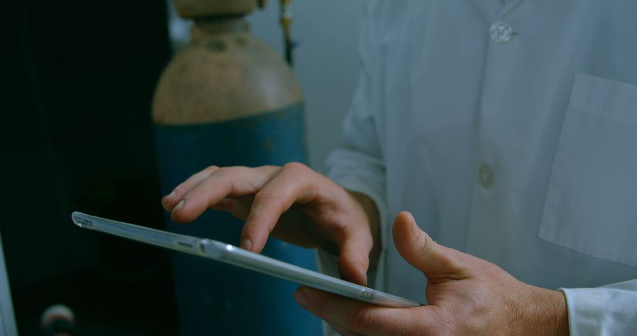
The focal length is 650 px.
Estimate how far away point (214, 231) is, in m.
0.969
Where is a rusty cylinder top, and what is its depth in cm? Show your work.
Position in the image: (223, 78)
Endpoints: (154, 91), (286, 65)
Apparent size = sqrt((286 - 154)^2 + (91 - 65)^2) = 135 px
Physical size ≈ 19.9 cm
Distance = focal length * physical size / apparent size = 650 * 19.9 / 135 = 95.8 cm
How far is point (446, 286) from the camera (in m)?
0.514
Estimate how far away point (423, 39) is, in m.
0.754
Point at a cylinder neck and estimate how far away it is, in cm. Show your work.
Position in the image: (218, 26)
Endpoints: (191, 30), (247, 22)
Apparent size = sqrt((247 - 191)^2 + (30 - 22)^2) = 57 px
Physical size ≈ 8.8 cm
Distance = focal length * physical size / apparent size = 650 * 8.8 / 57 = 100.4 cm
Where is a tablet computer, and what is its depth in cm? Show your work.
Position in the image: (239, 259)
Endpoints: (71, 216), (418, 305)
Apparent size = sqrt((418 - 71)^2 + (305 - 216)^2) = 358 px
Physical size ≈ 23.2 cm
Distance = focal length * physical size / apparent size = 650 * 23.2 / 358 = 42.1 cm
